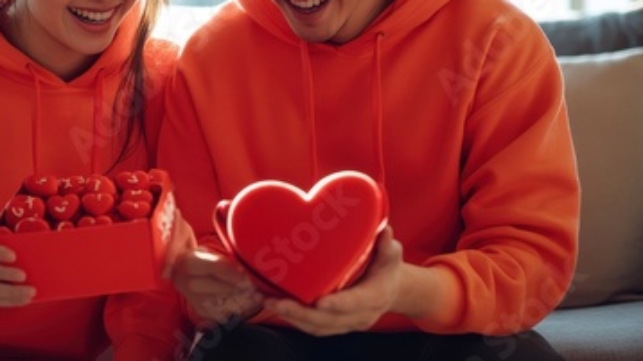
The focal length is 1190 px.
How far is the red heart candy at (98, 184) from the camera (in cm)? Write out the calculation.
Opposite edges: (84, 184), (116, 187)
True size ~ 3.7 cm
Size in the image = sqrt((116 - 84)**2 + (187 - 184)**2) = 32 px
Depth = focal length * true size / size in the image = 1190 * 3.7 / 32 = 137.6 cm
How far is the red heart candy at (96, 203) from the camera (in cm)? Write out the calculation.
Opposite edges: (81, 204), (114, 204)
True size ~ 3.9 cm
Size in the image = 114 - 81 = 33 px
Depth = focal length * true size / size in the image = 1190 * 3.9 / 33 = 140.6 cm
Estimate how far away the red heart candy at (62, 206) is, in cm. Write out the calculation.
Opposite edges: (45, 206), (80, 206)
True size ~ 4.0 cm
Size in the image = 80 - 45 = 35 px
Depth = focal length * true size / size in the image = 1190 * 4.0 / 35 = 136.0 cm
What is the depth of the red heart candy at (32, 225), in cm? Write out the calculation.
Opposite edges: (14, 228), (49, 225)
True size ~ 4.1 cm
Size in the image = sqrt((49 - 14)**2 + (228 - 225)**2) = 35 px
Depth = focal length * true size / size in the image = 1190 * 4.1 / 35 = 139.4 cm
